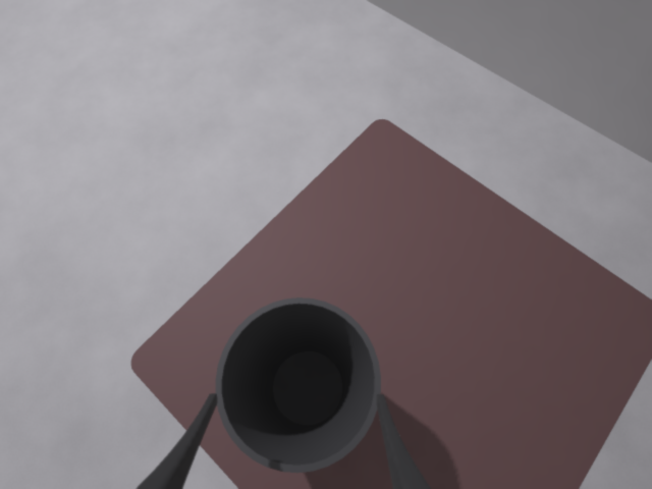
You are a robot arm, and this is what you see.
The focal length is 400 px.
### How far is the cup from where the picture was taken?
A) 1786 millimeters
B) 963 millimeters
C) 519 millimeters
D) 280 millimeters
D

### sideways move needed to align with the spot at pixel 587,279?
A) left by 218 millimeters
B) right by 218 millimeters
B

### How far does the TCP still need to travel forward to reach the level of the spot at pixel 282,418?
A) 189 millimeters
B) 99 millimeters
B

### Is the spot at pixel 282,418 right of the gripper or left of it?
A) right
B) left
B

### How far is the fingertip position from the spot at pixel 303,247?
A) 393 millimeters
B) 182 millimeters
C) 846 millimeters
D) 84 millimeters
B

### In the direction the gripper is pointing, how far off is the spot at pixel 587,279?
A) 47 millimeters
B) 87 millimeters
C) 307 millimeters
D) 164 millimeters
D

